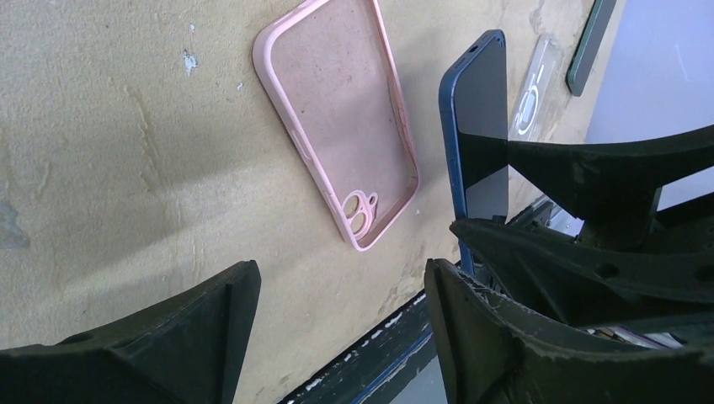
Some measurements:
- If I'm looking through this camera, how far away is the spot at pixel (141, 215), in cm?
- Around 14.5 centimetres.
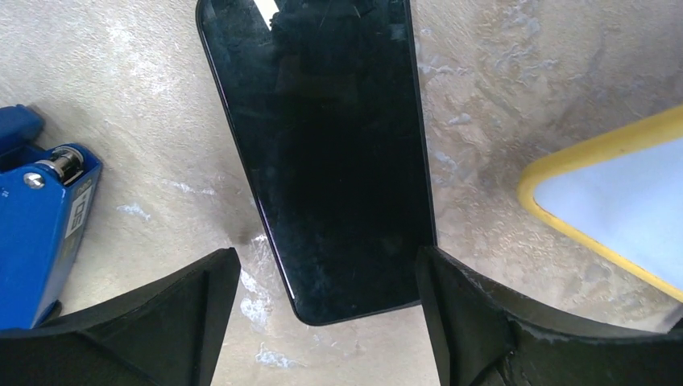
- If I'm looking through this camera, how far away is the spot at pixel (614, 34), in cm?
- Around 13.0 centimetres.
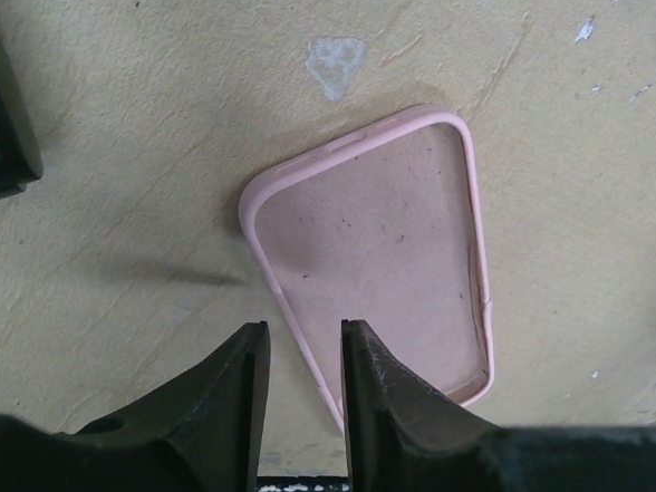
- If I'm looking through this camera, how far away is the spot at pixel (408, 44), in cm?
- Around 13.5 centimetres.
